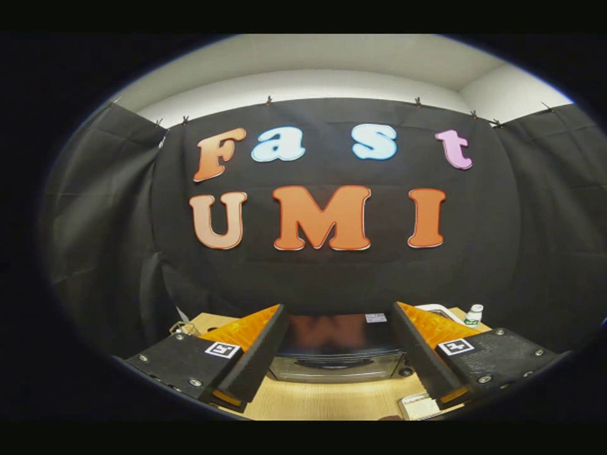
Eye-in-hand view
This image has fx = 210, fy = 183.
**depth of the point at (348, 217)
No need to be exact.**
It's roughly 74 cm from the lens.

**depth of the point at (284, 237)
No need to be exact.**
It's roughly 78 cm from the lens.

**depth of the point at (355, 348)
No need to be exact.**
It's roughly 35 cm from the lens.

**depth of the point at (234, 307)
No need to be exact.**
It's roughly 84 cm from the lens.

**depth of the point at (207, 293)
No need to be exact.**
It's roughly 87 cm from the lens.

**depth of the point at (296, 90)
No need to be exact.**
It's roughly 105 cm from the lens.

